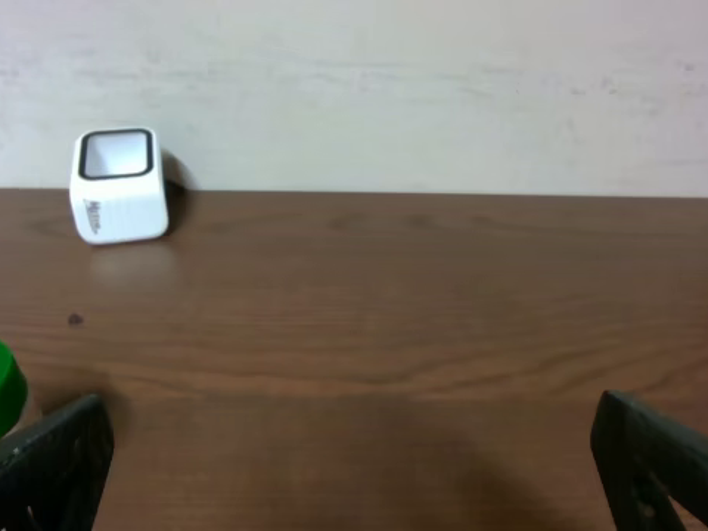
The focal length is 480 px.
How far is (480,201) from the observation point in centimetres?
59.9

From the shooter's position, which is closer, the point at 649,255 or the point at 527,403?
the point at 527,403

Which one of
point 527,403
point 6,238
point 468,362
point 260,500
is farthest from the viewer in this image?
point 6,238

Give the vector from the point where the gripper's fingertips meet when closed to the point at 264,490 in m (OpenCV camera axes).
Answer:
(-0.046, 0.087, 0.163)

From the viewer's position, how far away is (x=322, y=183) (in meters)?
0.609

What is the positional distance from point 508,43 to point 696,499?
54.9 cm

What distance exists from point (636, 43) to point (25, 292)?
0.667 m

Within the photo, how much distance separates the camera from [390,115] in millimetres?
566

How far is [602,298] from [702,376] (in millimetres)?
99

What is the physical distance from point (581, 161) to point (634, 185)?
0.082m

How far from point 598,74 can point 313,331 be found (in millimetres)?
445

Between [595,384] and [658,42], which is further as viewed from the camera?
[658,42]

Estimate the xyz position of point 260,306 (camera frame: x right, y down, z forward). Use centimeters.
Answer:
(-7.9, 3.4, 40.1)

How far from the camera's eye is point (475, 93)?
55.5 centimetres

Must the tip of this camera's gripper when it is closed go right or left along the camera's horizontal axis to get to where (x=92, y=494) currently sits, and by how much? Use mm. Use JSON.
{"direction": "left", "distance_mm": 45}

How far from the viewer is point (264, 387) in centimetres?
32.2

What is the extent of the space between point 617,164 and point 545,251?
20.5 cm

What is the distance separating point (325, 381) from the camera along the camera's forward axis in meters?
0.329

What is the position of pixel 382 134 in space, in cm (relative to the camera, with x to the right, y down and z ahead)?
(3.4, -15.7, 57.8)

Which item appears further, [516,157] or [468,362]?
[516,157]

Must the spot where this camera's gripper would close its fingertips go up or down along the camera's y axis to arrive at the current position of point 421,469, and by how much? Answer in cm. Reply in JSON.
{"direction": "down", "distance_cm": 8.1}

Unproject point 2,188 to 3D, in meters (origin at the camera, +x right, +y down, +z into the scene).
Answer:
(-0.452, -0.099, 0.600)

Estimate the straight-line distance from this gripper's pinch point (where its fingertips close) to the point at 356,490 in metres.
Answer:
0.187

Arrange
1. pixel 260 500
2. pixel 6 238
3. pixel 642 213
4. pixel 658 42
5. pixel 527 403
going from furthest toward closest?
1. pixel 642 213
2. pixel 658 42
3. pixel 6 238
4. pixel 527 403
5. pixel 260 500

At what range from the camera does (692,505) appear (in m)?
0.071

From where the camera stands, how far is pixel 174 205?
56.5 centimetres

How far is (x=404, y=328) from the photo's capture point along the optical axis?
0.381 m
